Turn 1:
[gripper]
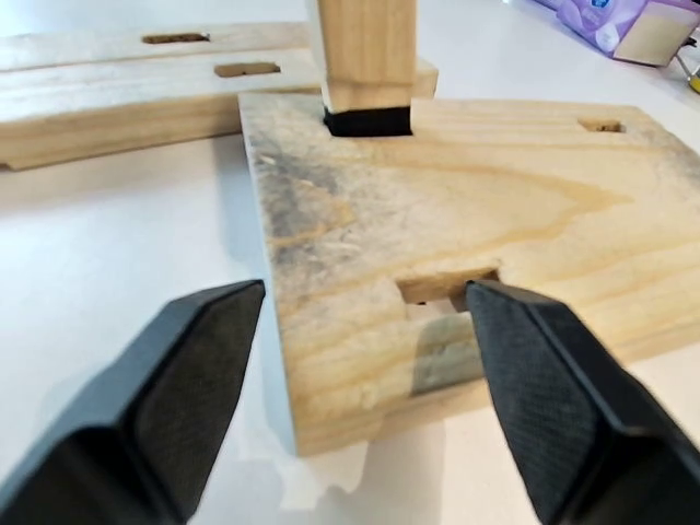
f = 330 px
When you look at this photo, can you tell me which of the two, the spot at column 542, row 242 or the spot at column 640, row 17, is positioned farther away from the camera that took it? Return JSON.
{"answer": "spot at column 640, row 17"}
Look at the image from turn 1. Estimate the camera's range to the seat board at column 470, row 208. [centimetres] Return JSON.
{"answer_cm": 12.9}
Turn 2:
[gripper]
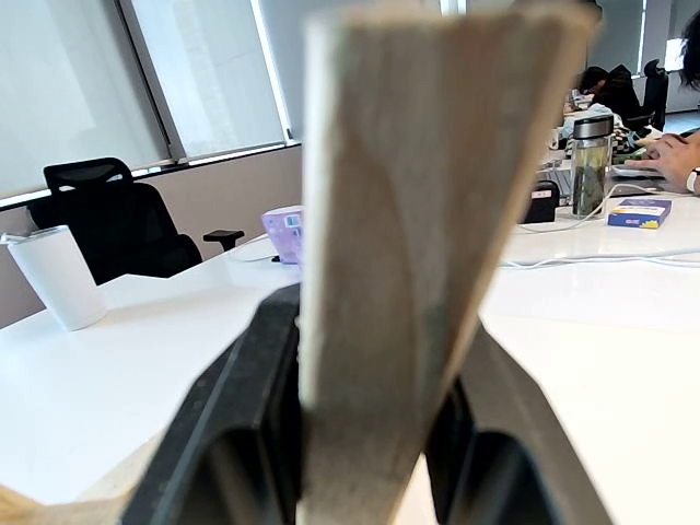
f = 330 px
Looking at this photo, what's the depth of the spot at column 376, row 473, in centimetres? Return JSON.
{"answer_cm": 6.6}
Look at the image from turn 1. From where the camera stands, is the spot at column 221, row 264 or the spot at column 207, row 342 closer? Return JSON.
{"answer": "spot at column 207, row 342"}
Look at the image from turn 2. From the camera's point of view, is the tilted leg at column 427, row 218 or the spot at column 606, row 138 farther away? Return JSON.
{"answer": "spot at column 606, row 138"}
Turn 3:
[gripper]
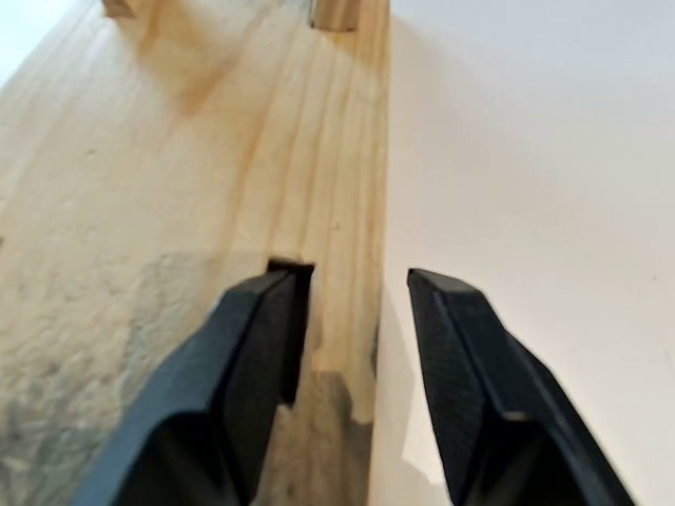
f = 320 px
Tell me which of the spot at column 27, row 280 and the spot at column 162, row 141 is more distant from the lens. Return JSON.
{"answer": "spot at column 162, row 141"}
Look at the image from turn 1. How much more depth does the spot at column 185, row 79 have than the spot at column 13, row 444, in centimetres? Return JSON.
{"answer_cm": 7.7}
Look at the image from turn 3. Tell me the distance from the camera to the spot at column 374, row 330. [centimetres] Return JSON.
{"answer_cm": 9.7}
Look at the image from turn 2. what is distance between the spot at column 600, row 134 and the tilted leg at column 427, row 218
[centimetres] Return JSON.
{"answer_cm": 71.0}
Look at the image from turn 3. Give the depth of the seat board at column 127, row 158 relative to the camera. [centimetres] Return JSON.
{"answer_cm": 11.4}
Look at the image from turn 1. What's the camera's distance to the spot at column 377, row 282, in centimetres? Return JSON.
{"answer_cm": 9.9}
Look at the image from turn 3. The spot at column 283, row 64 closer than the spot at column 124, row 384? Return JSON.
{"answer": false}
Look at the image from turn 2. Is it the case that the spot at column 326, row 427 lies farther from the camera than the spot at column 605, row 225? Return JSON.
{"answer": false}
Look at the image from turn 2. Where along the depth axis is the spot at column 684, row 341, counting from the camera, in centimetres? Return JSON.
{"answer_cm": 28.6}
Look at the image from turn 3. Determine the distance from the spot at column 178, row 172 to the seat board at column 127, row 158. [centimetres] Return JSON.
{"answer_cm": 1.9}
